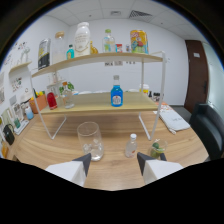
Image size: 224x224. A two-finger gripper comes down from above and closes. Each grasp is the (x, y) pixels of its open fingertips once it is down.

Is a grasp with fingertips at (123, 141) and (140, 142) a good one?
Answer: Yes

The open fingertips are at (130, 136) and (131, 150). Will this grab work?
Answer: Yes

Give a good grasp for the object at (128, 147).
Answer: [[125, 139], [139, 144]]

